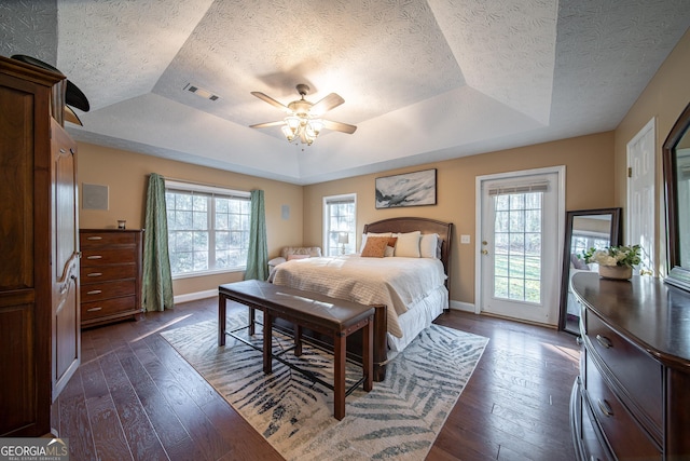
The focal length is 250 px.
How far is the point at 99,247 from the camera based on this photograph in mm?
3127

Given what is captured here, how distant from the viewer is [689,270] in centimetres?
129

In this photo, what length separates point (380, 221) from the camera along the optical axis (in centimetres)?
470

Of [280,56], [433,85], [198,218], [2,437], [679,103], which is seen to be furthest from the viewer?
[198,218]

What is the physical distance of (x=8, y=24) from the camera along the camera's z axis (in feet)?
4.61

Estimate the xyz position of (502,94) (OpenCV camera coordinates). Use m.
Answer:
(1.61, -1.39, 2.55)

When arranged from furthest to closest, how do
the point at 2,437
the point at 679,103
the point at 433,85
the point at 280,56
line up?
the point at 433,85, the point at 280,56, the point at 679,103, the point at 2,437

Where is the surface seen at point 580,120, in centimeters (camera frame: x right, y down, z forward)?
(250, -117, 265)

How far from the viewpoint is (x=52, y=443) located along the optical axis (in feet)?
4.04

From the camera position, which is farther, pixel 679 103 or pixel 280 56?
pixel 280 56

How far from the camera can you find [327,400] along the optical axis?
1880 millimetres

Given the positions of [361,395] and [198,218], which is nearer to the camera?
[361,395]

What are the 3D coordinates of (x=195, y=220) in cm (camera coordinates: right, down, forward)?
(-269, -17, 450)

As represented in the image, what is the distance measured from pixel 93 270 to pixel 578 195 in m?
6.06

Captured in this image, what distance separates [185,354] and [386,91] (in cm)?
360

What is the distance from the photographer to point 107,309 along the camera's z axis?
10.4ft

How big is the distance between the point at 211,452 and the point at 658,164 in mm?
3529

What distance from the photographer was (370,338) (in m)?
1.97

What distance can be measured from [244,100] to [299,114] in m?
1.06

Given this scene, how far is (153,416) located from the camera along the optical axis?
171 centimetres

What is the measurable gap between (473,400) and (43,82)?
3.21 meters

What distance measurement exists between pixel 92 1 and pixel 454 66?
281cm
